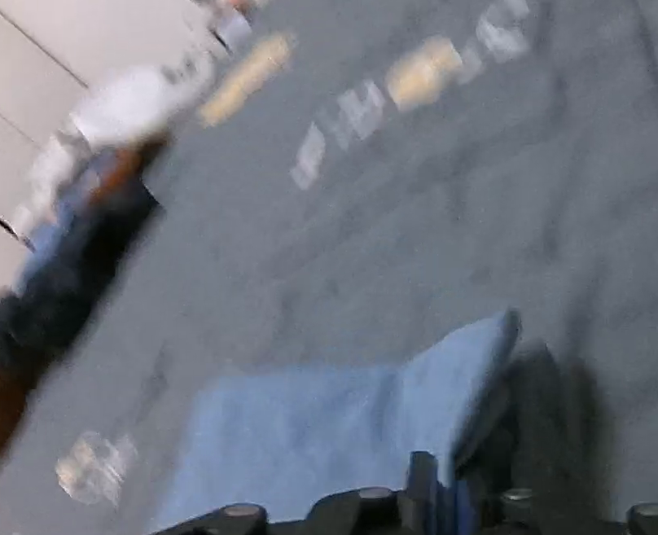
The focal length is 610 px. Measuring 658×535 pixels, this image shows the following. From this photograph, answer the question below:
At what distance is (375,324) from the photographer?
0.273m

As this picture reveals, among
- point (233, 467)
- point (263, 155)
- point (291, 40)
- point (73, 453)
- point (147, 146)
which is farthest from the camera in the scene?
point (147, 146)

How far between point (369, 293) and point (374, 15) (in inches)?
17.20

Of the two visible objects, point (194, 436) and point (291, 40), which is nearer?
point (194, 436)

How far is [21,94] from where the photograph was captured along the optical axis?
2.220 m

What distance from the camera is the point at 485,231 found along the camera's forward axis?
256mm

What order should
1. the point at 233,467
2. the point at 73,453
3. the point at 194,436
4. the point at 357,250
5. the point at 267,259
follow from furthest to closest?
the point at 73,453 → the point at 267,259 → the point at 357,250 → the point at 194,436 → the point at 233,467

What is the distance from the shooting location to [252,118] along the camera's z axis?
687 millimetres

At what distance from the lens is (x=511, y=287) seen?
0.223m

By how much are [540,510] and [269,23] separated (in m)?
1.196

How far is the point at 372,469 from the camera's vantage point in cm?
15.4

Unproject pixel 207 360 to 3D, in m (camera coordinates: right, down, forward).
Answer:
(-0.078, 0.057, 0.379)

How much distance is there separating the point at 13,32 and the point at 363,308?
2623 millimetres

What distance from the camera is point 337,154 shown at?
16.58 inches

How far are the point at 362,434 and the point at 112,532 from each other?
0.870ft

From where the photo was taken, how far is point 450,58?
0.390 meters

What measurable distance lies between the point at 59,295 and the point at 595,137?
617mm

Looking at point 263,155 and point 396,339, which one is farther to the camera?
point 263,155

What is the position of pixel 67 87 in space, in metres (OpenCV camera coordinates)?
(-1.154, -0.783, 2.386)

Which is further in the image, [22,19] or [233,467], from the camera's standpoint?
[22,19]

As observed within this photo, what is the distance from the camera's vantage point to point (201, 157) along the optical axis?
76.0 cm

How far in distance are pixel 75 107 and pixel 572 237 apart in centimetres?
258.1

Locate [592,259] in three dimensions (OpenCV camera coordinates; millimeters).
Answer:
(93, -4, 201)
